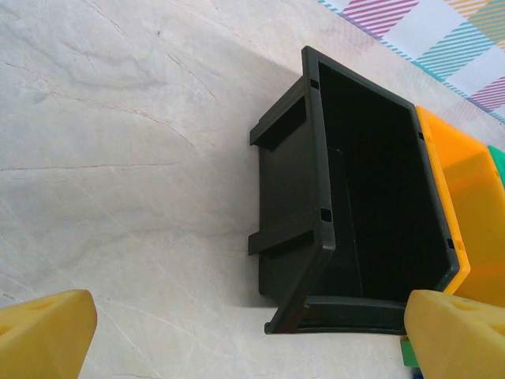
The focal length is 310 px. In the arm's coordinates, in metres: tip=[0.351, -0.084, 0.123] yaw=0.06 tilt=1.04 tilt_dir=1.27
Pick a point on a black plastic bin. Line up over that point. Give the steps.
Black plastic bin: pixel (354, 197)
Going straight down, the gripper lands at: (153, 329)
Gap right in the picture ≈ 0.160 m
Gap up in the picture ≈ 0.113 m
Picture right, in the arm's axes = (cos(yaw), sin(yaw)) = (cos(0.06), sin(0.06)) = (0.998, 0.060)
Picture up, in the arm's axes = (-sin(yaw), cos(yaw)) = (-0.060, 0.998)
Move = gap right × picture right + gap up × picture up = 0.160 × (0.998, 0.060) + 0.113 × (-0.060, 0.998) = (0.153, 0.122) m
New position = tip + move = (0.351, -0.084) + (0.153, 0.122) = (0.504, 0.038) m
Distance to move = √(0.153² + 0.122²) = 0.196 m
Lined up before the move (within 0.02 m)? 0.196 ≥ 0.02, so no
